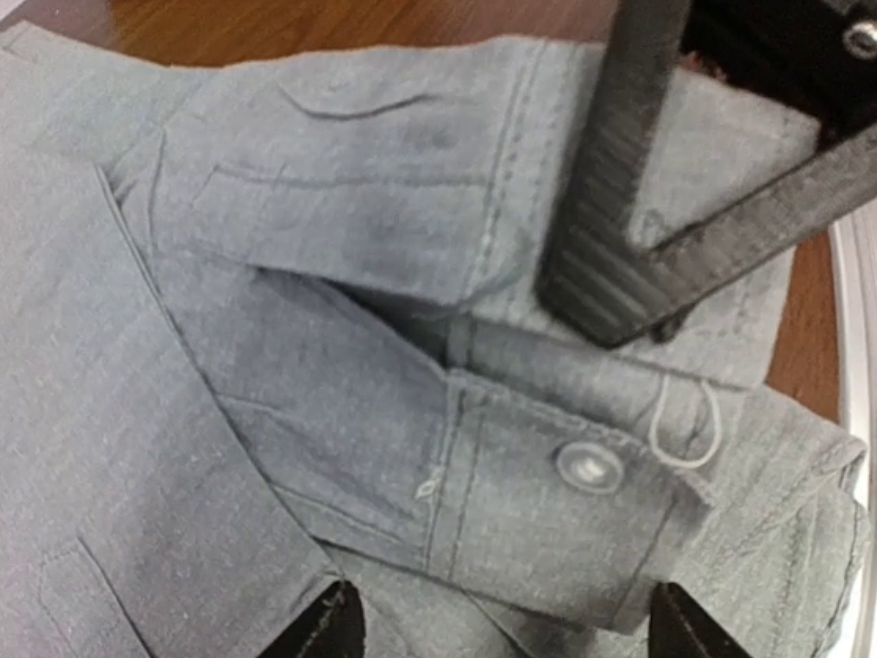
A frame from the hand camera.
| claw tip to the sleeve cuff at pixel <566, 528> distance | 2.0 cm |
